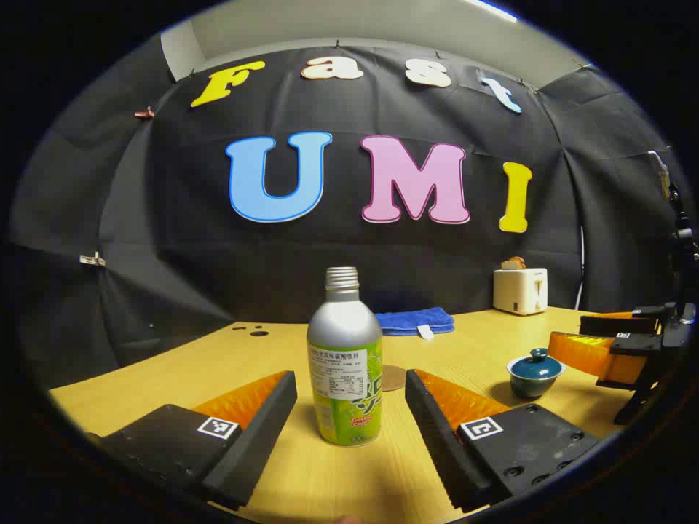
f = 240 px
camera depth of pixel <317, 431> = 0.188 m
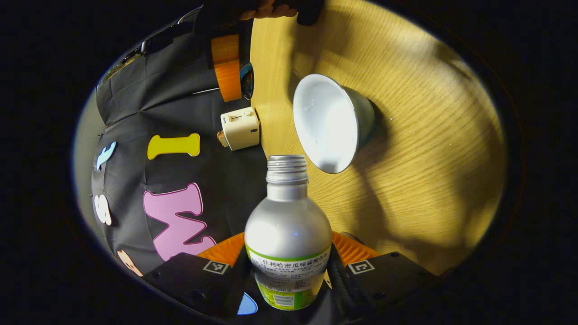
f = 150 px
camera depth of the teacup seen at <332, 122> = 0.107 m
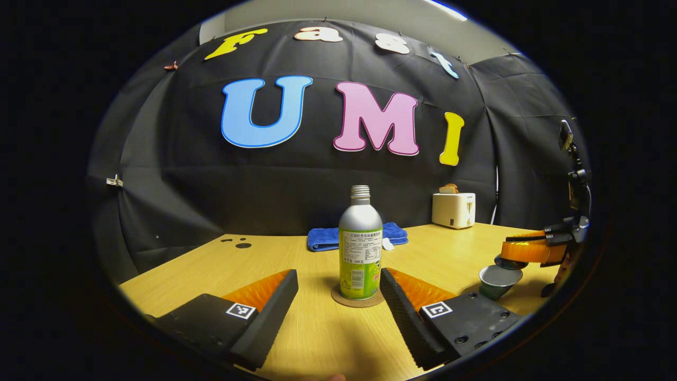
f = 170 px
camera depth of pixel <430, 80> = 0.566 m
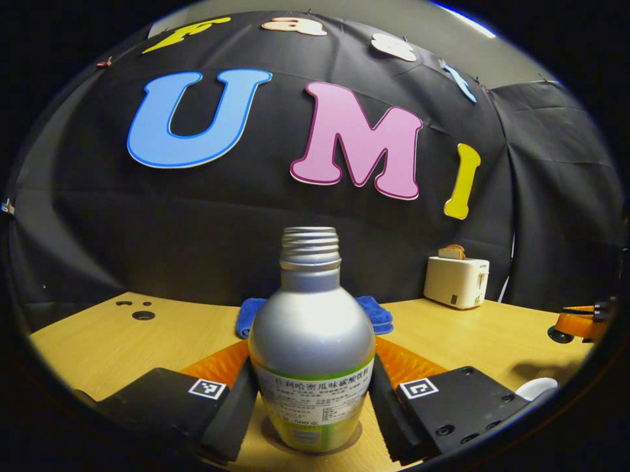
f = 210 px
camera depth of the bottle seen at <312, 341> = 0.069 m
